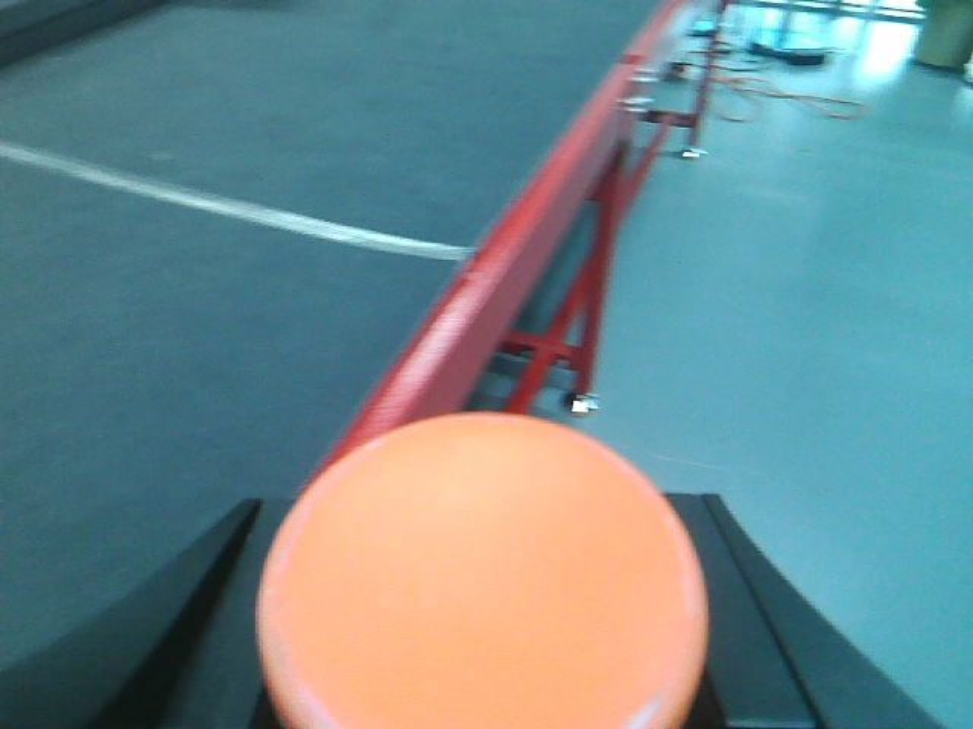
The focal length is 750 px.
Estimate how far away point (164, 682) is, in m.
0.083
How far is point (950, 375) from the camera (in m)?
2.333
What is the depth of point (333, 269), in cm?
69.2
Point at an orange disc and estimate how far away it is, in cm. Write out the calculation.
Location: (481, 573)
Endpoints: (265, 571), (700, 571)
Size in pixels = 700 − 265 = 435 px
Actual size ≈ 5.0 cm
Depth = focal length × actual size ÷ size in pixels = 750 × 5.0 ÷ 435 = 8.6 cm
